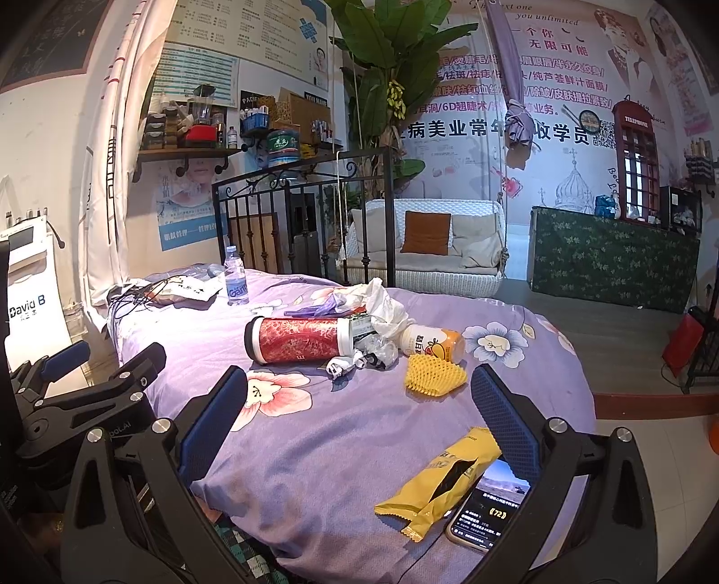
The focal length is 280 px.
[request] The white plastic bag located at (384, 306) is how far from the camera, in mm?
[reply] Roughly 479 millimetres.
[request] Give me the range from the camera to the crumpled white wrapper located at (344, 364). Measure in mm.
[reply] The depth is 425 millimetres.
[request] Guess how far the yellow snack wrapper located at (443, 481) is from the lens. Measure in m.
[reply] Close to 0.177 metres.
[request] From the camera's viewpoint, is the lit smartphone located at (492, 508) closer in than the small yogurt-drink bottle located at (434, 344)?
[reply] yes
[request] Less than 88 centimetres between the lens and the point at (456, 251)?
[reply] no
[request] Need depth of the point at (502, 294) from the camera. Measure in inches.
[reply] Estimated at 80.3 inches.
